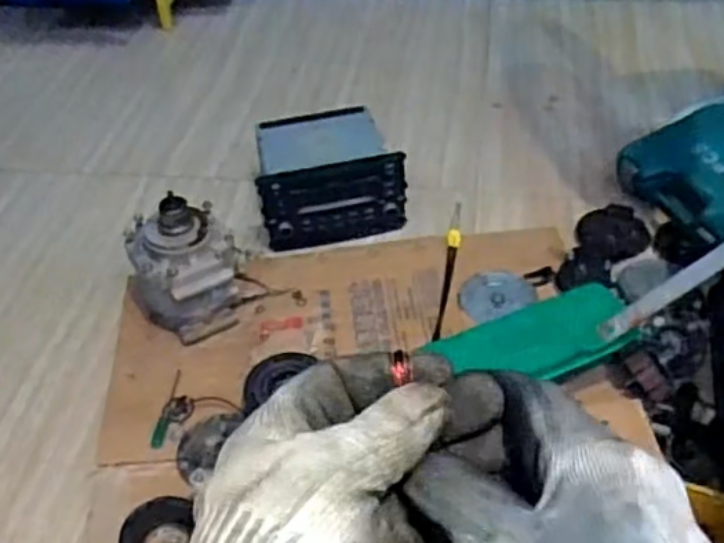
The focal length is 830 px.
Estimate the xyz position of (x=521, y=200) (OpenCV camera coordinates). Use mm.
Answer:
(249, -111, 1293)

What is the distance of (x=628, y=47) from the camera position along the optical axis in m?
1.616

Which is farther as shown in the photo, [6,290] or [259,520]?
[6,290]

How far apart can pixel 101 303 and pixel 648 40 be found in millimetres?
1154

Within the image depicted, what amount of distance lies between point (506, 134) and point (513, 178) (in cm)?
13.9

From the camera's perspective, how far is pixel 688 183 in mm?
1165

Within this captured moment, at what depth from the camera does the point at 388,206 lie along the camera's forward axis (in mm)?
1216

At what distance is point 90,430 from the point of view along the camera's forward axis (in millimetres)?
1030

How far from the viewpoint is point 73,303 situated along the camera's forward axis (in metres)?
1.183

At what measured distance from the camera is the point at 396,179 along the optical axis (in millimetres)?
1191

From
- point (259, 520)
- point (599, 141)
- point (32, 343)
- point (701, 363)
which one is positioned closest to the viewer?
point (259, 520)

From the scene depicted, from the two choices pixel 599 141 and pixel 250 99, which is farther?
pixel 250 99

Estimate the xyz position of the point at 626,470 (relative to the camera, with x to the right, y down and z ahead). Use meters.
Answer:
(0.086, 0.065, 0.269)

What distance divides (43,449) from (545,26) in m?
1.257

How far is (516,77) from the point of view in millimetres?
1541

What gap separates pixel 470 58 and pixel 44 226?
869 millimetres

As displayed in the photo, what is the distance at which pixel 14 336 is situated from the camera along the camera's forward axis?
1.152 meters

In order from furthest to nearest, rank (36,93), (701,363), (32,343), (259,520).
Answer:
(36,93) > (32,343) > (701,363) > (259,520)

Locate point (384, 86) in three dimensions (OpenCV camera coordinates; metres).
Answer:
(0.043, -0.359, 1.600)

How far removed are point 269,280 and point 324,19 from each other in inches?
32.79

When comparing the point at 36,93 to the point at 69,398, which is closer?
the point at 69,398

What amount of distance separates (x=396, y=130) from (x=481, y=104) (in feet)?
0.587

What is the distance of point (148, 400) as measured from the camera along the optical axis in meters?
1.040
